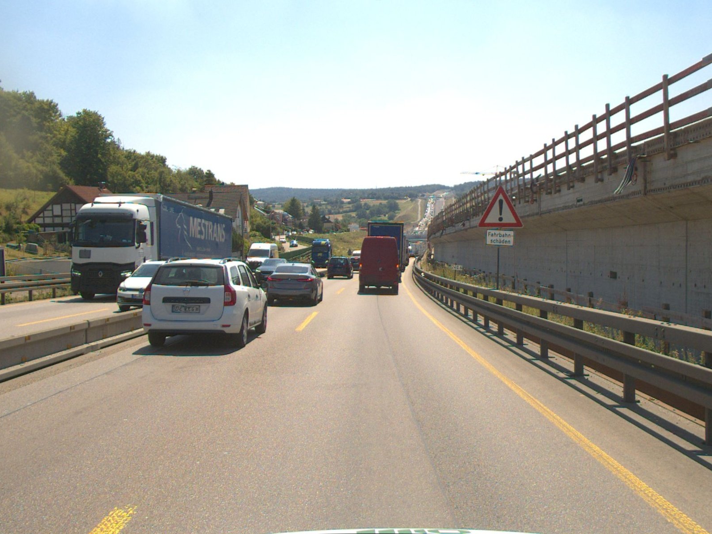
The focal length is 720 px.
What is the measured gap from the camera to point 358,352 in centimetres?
1256

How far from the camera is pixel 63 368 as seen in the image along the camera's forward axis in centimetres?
1038

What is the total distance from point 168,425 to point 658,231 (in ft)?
49.4

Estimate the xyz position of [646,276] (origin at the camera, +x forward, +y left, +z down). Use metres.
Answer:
(19.18, -7.84, 0.24)

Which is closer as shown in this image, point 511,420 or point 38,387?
point 511,420

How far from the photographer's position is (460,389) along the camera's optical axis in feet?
29.1

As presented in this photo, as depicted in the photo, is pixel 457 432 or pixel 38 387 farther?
pixel 38 387

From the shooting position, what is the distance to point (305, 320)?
19.2m

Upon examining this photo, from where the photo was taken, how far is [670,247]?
691 inches

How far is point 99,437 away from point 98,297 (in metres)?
23.9

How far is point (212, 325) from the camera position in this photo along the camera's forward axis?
11615 millimetres

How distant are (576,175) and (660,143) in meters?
6.29

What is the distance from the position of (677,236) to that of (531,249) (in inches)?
612

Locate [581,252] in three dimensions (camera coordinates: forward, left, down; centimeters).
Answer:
(2492, -790, -48)

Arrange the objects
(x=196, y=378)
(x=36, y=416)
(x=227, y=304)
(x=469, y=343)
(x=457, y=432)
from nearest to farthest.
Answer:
1. (x=457, y=432)
2. (x=36, y=416)
3. (x=196, y=378)
4. (x=227, y=304)
5. (x=469, y=343)

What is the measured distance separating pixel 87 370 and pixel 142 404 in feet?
9.20

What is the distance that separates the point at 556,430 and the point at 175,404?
4.04 meters

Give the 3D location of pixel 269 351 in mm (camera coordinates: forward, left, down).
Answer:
(12366, 1493, 1387)

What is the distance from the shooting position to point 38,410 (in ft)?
24.4

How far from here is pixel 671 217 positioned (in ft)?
56.3

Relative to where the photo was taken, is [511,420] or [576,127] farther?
[576,127]

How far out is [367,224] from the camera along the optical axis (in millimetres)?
51271

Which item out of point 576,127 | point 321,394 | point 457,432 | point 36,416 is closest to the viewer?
point 457,432
